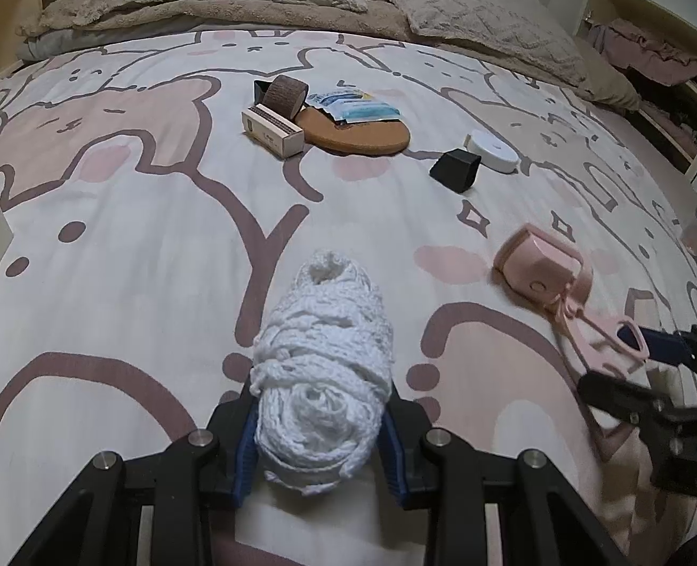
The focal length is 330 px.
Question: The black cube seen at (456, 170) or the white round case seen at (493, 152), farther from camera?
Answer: the white round case

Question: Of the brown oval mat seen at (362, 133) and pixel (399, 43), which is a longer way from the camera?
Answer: pixel (399, 43)

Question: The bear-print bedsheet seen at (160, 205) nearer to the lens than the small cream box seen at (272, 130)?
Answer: yep

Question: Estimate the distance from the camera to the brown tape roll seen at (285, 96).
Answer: 226 mm

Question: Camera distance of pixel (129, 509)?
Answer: 51 mm

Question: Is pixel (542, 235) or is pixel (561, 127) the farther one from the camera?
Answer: pixel (561, 127)

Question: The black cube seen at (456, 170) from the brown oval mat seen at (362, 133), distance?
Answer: 79 mm

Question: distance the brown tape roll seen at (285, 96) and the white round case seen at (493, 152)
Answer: 186 mm

